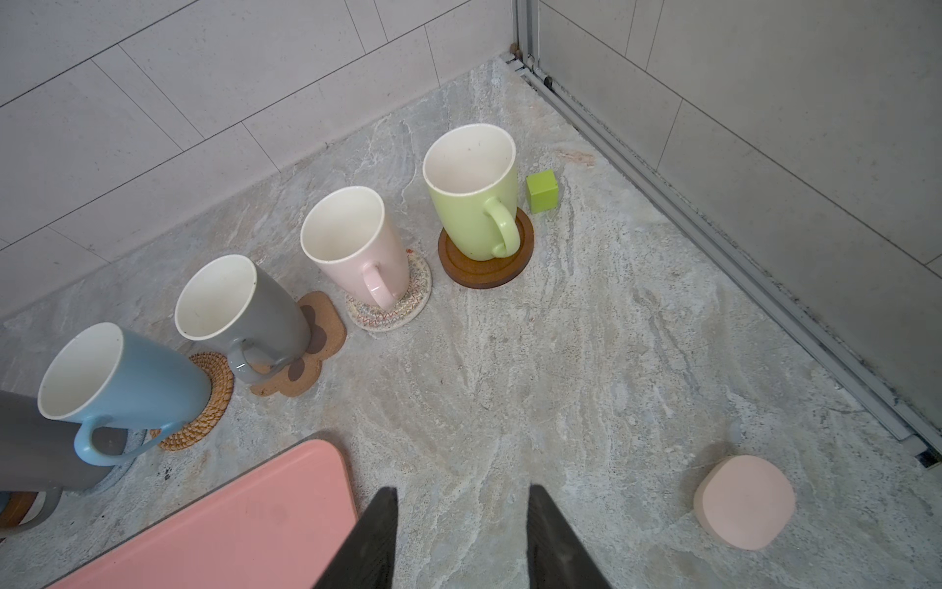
(1) To grasp the green mug at (469, 166), what opening width is needed? No need to be exact.
Solution: About 76 millimeters across.
(2) distance from camera to the grey mug at (250, 326)? No need to be exact.
Solution: It's 287 millimeters away.
